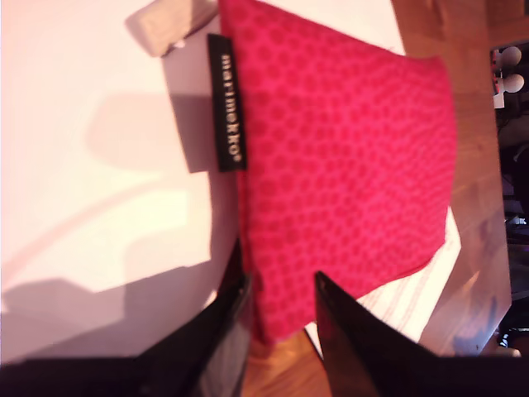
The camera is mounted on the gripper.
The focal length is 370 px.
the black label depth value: 13.9 cm
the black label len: 4.9 cm
